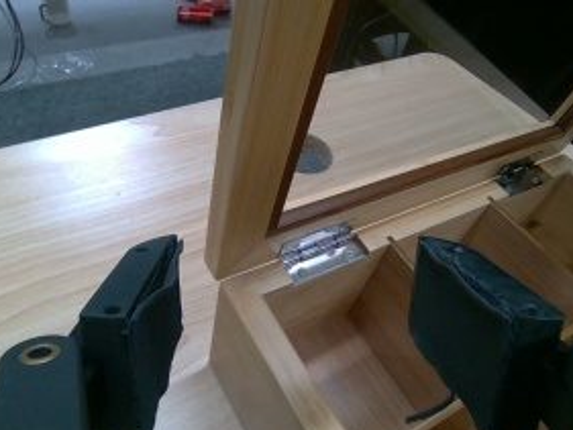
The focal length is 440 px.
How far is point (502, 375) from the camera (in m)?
0.071
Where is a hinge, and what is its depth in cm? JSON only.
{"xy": [321, 249], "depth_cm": 18.9}
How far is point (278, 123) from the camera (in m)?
0.130
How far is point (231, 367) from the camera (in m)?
0.197
